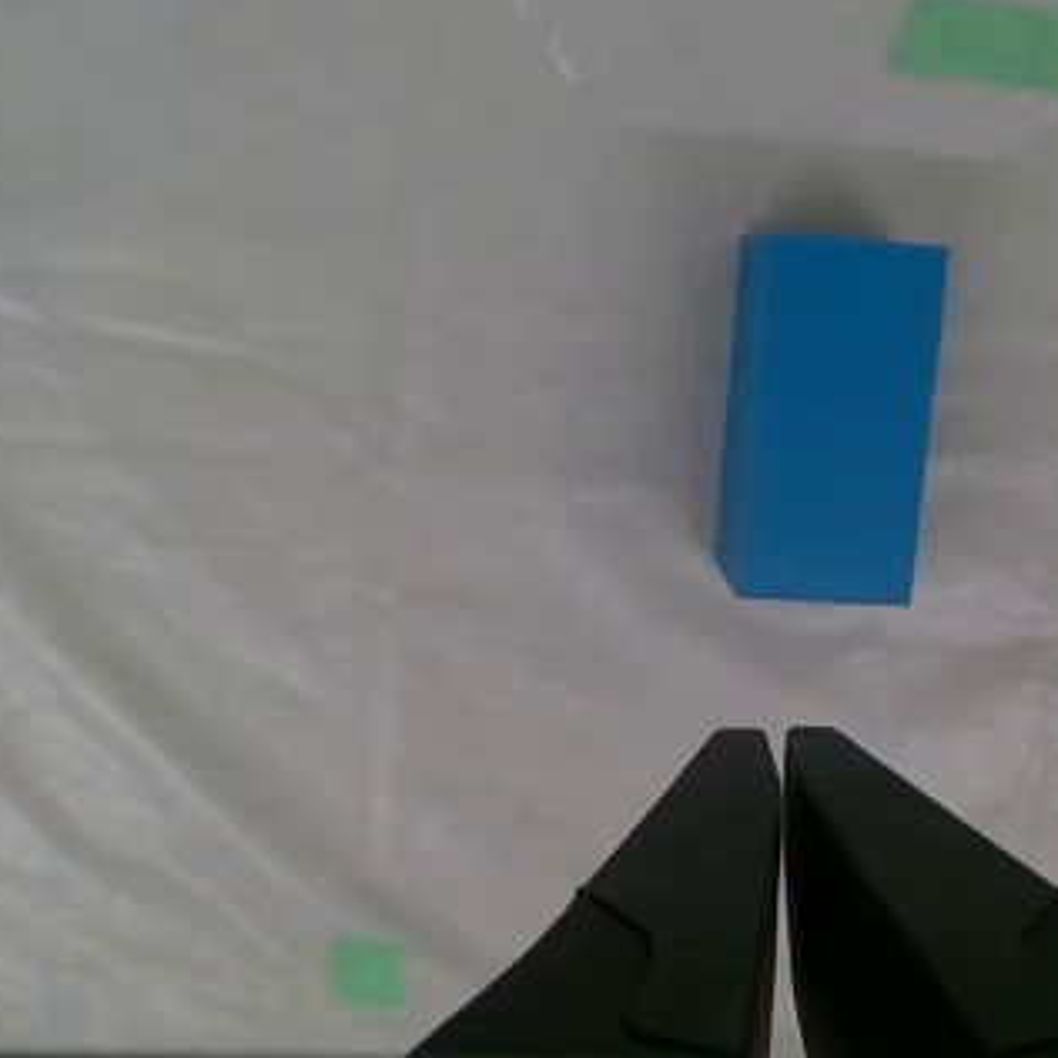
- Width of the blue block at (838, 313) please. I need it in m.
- 0.05 meters
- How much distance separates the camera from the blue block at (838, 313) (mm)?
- 283 millimeters
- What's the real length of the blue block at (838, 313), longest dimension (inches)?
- 3 inches
